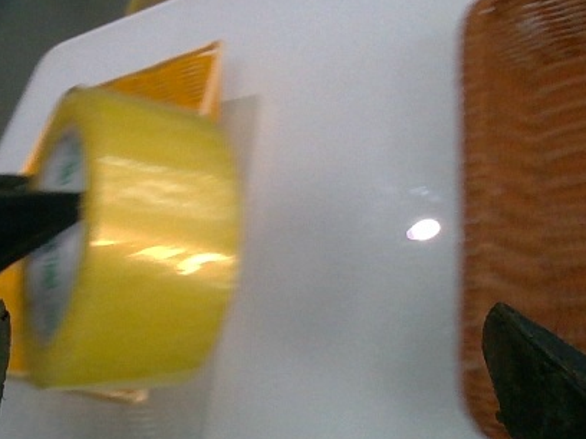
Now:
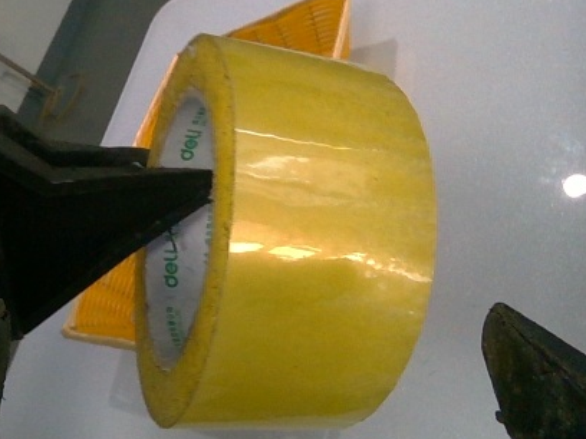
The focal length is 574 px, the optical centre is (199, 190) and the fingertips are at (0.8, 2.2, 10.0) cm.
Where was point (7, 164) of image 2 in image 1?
out of view
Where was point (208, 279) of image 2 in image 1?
[77, 277]
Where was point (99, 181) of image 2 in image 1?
out of view
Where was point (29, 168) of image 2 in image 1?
out of view
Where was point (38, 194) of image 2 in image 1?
out of view
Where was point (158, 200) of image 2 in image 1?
[40, 216]
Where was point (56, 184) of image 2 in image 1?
out of view
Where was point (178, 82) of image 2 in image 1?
[58, 123]
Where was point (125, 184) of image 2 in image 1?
[12, 202]
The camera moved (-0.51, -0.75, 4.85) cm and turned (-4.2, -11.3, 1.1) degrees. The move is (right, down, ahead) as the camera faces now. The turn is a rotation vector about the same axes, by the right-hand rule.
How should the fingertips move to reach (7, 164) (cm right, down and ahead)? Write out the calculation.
Same point in image 1: out of view, so can't triangulate
Depth by eye ≈ 15.4 cm
Right of the camera = (x − centre x) × depth / focal length = (7 − 199) × 15.4 / 574 = -5.2 cm
Down from the camera = (y − centre y) × depth / focal length = (164 − 190) × 15.4 / 574 = -0.7 cm
From the fingertips = (right, down, depth) − fingertips = (-5.2, -0.7, 15.4) − (0.8, 2.2, 10.0) = (-6.0, -2.9, 5.4) cm
Between the fingers? no
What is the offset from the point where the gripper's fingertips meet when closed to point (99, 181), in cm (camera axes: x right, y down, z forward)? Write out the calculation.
Same point in image 1: out of view, so can't triangulate
Depth by eye ≈ 16.7 cm
Right of the camera = (x − centre x) × depth / focal length = (99 − 199) × 16.7 / 574 = -2.9 cm
Down from the camera = (y − centre y) × depth / focal length = (181 − 190) × 16.7 / 574 = -0.3 cm
From the fingertips = (right, down, depth) − fingertips = (-2.9, -0.3, 16.7) − (0.8, 2.2, 10.0) = (-3.7, -2.5, 6.7) cm
Between the fingers? no
